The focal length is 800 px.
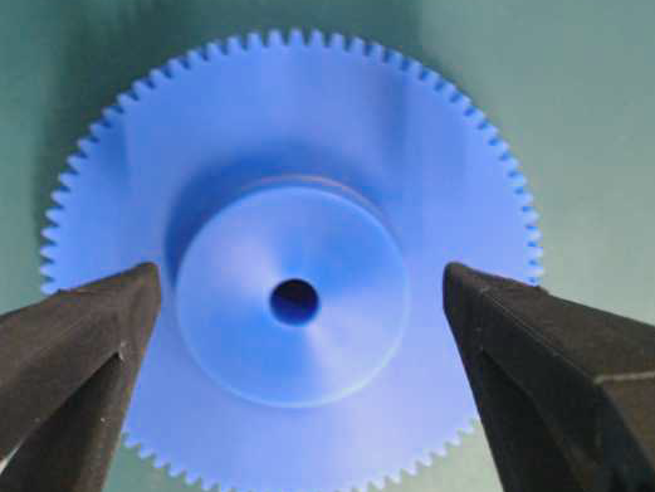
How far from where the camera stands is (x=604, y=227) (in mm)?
224

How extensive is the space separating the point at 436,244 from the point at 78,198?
9.3 centimetres

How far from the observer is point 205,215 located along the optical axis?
20.2 cm

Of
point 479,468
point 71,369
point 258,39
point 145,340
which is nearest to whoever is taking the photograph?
point 71,369

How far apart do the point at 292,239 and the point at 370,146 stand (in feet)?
0.10

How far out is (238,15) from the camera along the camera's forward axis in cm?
20.2

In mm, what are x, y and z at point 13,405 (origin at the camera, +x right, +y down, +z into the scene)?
(-40, 20, 101)

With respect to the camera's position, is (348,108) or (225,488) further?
(225,488)

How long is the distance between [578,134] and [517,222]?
31mm

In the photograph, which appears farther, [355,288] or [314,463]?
[314,463]

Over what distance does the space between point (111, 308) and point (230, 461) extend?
0.10 m

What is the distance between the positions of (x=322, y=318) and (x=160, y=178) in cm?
5.4

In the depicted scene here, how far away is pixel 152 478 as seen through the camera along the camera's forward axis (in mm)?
239

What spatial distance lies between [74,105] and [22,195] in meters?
0.03

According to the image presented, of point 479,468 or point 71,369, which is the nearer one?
point 71,369

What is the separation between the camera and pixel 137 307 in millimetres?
149

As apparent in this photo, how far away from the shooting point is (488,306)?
136 mm

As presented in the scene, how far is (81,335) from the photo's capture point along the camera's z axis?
12.2cm

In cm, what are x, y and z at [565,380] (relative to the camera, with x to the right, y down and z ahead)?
(3.1, 1.8, 10.5)

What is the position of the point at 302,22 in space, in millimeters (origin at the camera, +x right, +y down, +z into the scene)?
(-6, -57, 203)

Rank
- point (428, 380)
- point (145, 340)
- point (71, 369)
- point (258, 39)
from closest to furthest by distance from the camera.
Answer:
point (71, 369) < point (145, 340) < point (258, 39) < point (428, 380)

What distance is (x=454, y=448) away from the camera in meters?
0.24

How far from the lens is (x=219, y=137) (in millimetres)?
199
